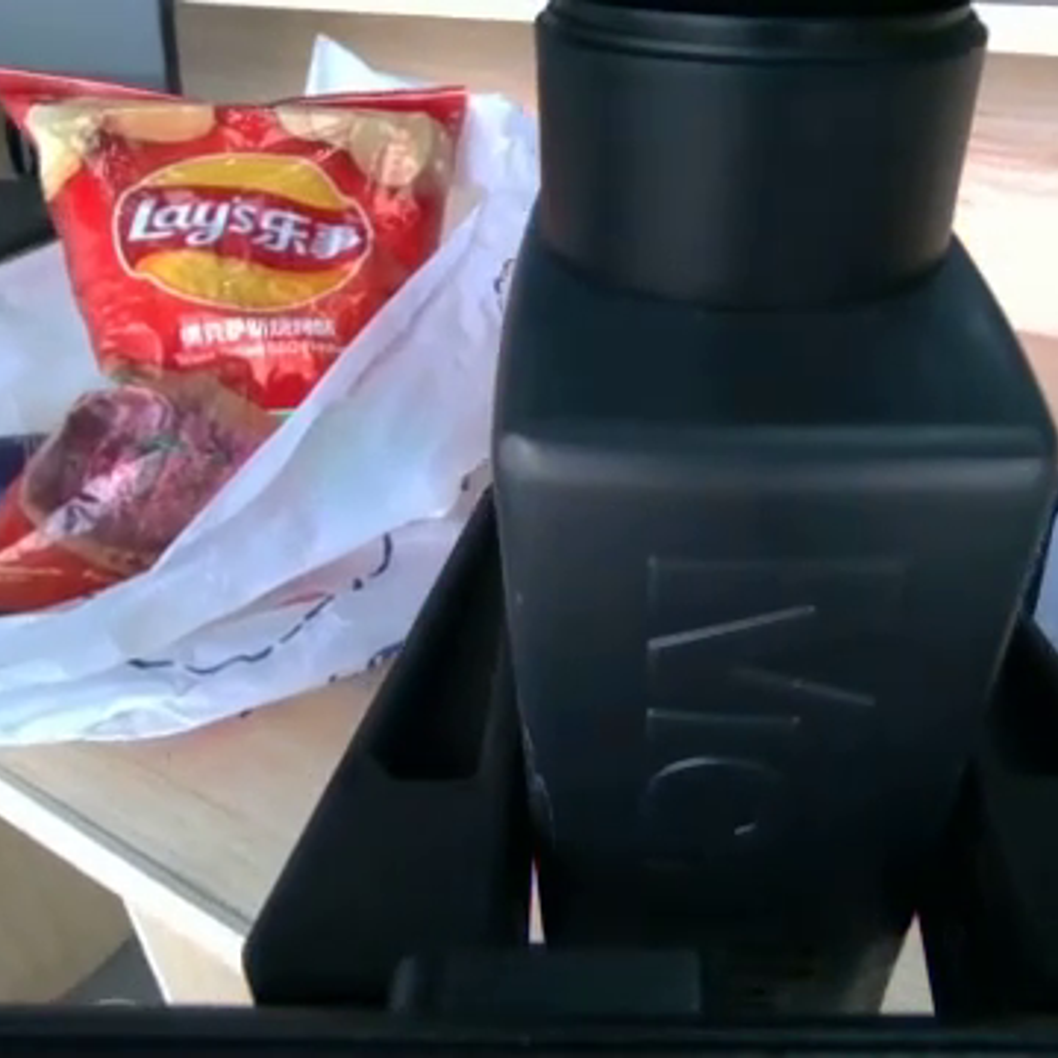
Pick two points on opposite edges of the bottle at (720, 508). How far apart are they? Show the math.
True size ≈ 3.6 cm
Edges: (498, 508), (1050, 508)
Size in pixels = 1050 − 498 = 552 px
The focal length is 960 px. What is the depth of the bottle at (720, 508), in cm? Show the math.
Distance from the camera = focal length × true size ÷ size in pixels = 960 × 3.6 ÷ 552 = 6.3 cm
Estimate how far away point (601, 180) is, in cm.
6.6
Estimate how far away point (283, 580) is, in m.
0.272
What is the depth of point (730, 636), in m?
0.068
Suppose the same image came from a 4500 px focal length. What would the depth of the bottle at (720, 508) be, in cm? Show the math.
Distance from the camera = focal length × true size ÷ size in pixels = 4500 × 3.6 ÷ 552 = 29.3 cm
